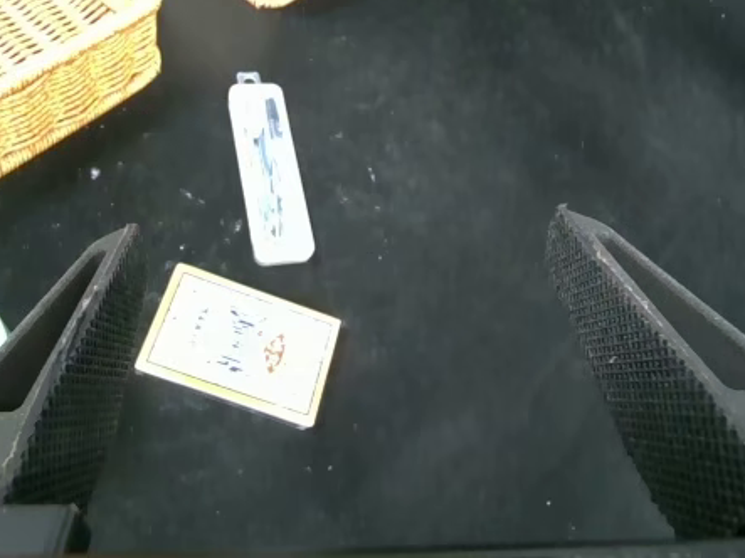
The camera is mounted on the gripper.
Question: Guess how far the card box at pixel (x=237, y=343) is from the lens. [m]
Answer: 0.289 m

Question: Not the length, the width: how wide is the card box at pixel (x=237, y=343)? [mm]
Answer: 61 mm

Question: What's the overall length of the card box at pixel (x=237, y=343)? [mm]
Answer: 97 mm

